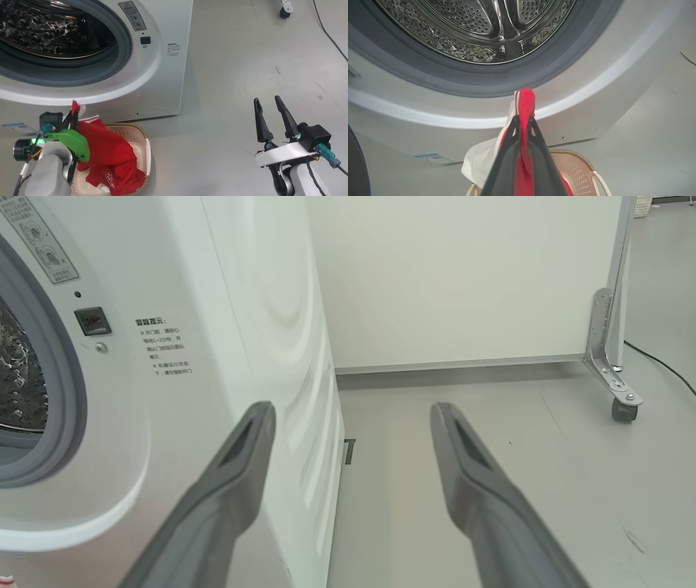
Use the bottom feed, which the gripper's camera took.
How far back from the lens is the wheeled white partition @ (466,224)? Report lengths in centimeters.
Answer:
Approx. 81.6 centimeters.
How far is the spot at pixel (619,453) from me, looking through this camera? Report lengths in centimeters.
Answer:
Approx. 76.8 centimeters.
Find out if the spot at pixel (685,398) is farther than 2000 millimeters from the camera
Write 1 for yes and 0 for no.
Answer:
0
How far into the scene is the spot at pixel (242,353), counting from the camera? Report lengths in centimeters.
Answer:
Approx. 34.3 centimeters.
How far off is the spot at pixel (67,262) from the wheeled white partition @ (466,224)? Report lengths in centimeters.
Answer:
Approx. 73.0 centimeters.
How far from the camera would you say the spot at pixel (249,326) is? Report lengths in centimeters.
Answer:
Approx. 36.7 centimeters.
